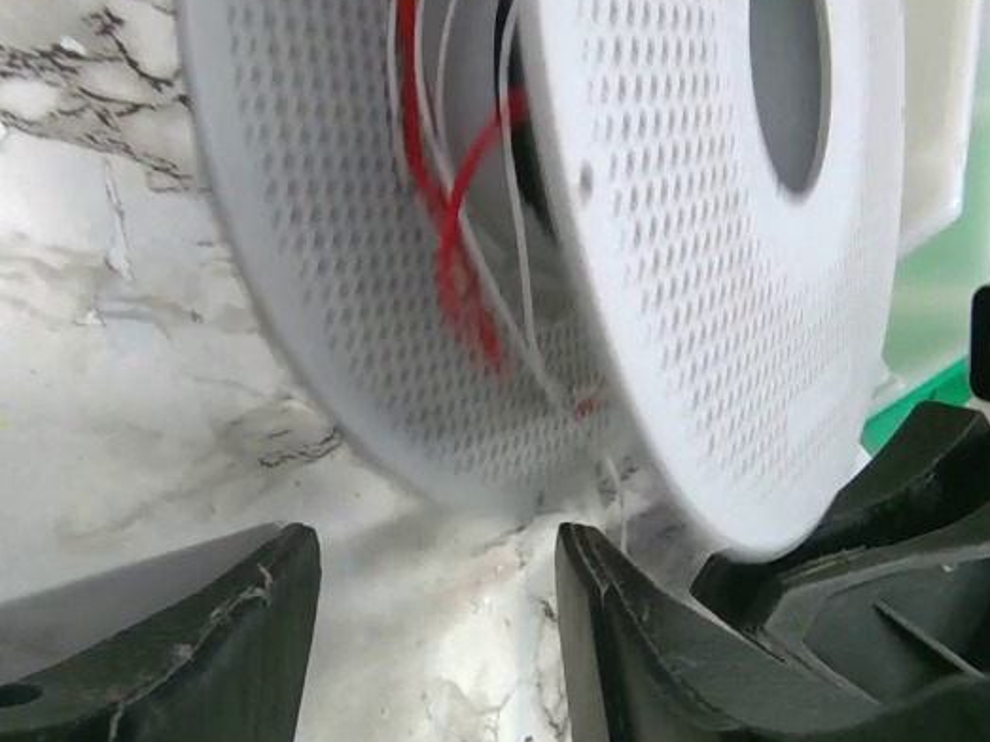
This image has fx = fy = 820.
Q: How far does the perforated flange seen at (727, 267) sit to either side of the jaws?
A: 1.9 in right.
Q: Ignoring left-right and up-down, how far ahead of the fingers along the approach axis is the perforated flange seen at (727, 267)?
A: 1.0 in.
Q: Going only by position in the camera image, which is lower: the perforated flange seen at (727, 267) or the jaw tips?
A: The jaw tips.
